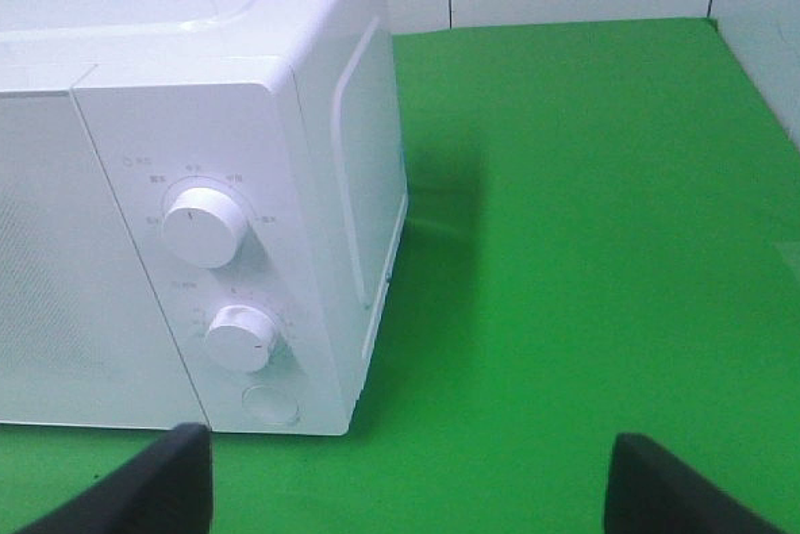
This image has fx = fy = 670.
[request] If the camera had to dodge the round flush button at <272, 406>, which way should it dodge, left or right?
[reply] right
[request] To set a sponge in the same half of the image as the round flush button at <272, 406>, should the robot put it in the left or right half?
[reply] left
